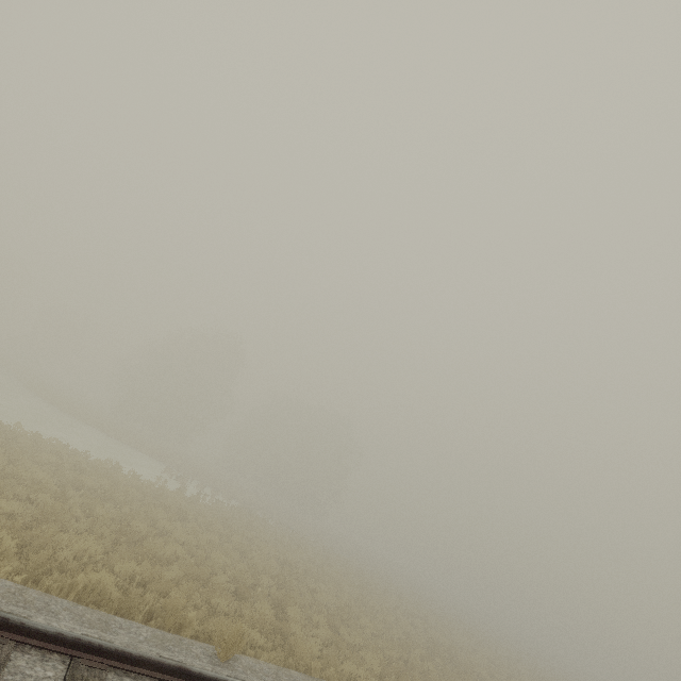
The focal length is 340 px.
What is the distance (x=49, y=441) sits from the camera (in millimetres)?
16250

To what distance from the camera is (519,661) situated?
86.7 ft

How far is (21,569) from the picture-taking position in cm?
651

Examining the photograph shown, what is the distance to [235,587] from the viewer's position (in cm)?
1141

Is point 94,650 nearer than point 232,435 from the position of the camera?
Yes

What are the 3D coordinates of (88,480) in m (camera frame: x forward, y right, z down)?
(13.21, -9.76, 5.43)

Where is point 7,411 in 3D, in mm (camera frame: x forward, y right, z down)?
(22500, -21973, 4676)

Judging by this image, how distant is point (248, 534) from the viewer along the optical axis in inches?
777

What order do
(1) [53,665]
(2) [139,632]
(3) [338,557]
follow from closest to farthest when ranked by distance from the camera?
(1) [53,665]
(2) [139,632]
(3) [338,557]

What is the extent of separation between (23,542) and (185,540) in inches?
269

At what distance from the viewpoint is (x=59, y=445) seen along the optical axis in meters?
16.4

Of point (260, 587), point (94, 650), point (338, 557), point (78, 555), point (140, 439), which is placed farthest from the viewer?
point (140, 439)

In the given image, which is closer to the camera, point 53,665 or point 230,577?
point 53,665

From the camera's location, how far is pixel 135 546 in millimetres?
10328

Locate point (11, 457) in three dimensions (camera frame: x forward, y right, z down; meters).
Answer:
(11.31, -10.94, 3.87)

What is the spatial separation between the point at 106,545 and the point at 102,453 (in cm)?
2009

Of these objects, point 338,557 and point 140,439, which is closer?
point 338,557

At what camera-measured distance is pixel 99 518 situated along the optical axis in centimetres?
1059

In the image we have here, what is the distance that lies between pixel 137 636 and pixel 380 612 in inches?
635
